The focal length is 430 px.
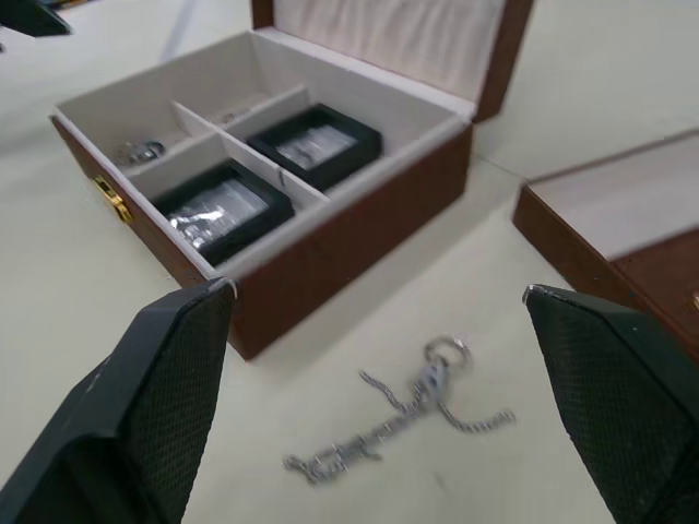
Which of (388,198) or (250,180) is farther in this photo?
(250,180)

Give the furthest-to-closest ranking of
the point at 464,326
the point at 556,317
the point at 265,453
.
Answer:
the point at 464,326 → the point at 265,453 → the point at 556,317

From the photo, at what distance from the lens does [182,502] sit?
0.072 metres

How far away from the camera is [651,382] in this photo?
0.206 feet

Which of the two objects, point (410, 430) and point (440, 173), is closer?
point (410, 430)

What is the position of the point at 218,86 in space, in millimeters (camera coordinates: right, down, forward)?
(-106, -143, 344)

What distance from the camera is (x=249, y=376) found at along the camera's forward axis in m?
0.202

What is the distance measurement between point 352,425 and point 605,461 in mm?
122

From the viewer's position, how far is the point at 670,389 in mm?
60

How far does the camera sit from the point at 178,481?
0.069m

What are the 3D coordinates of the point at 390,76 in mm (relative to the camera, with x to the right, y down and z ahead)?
(27, -121, 276)

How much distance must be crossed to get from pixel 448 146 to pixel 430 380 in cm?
12.3

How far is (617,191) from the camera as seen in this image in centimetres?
26.4

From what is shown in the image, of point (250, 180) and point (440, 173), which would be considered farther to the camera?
point (250, 180)

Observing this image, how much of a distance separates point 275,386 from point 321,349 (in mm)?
28

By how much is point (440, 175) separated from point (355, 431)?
0.142 metres

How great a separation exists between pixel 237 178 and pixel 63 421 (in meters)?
0.236

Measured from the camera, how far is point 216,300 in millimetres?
89

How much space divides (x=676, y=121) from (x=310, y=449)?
33.9 centimetres

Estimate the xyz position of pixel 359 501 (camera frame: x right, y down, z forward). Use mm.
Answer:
(4, 92, 162)

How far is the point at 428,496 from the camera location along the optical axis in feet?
0.529

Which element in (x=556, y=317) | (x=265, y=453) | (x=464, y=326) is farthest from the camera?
(x=464, y=326)

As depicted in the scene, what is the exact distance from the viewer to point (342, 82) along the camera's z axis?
0.947 ft
